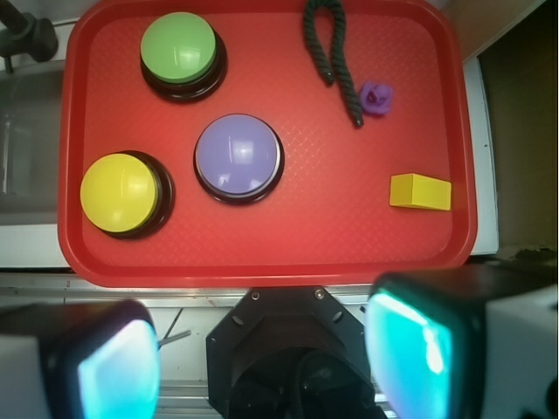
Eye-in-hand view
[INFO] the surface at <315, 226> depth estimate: 29 cm
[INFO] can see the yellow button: Yes
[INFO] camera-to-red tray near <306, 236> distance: 29 cm
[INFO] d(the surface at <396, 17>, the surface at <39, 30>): 38 cm
